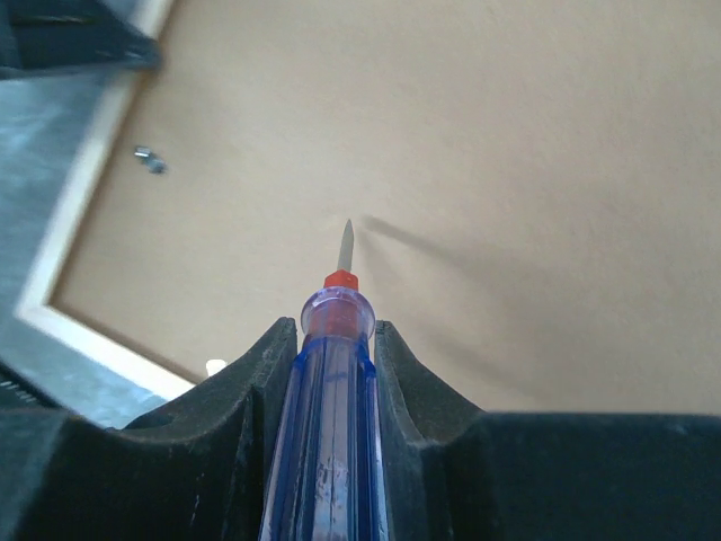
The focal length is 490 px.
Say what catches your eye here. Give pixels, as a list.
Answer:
- see-through blue plastic screwdriver (330, 428)

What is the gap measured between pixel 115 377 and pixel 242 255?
0.371 ft

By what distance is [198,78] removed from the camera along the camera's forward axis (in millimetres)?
275

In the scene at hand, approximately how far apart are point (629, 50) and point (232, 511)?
286 millimetres

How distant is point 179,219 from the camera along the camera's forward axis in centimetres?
28.4

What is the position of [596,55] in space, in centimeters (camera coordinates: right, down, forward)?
(12.4, -11.3, 25.5)

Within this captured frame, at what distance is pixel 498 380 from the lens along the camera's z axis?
26.5 cm

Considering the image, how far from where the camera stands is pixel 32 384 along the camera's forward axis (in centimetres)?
30.5

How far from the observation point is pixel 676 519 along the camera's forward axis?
3.0cm

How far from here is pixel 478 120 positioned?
257mm

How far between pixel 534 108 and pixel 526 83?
14 millimetres

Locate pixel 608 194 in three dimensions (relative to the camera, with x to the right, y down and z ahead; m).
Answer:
(0.130, -0.040, 0.256)

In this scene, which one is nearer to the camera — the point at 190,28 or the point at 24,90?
the point at 190,28

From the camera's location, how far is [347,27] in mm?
263

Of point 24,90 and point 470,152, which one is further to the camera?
point 24,90

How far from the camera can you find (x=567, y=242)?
258 mm

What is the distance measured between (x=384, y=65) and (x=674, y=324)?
0.665 feet
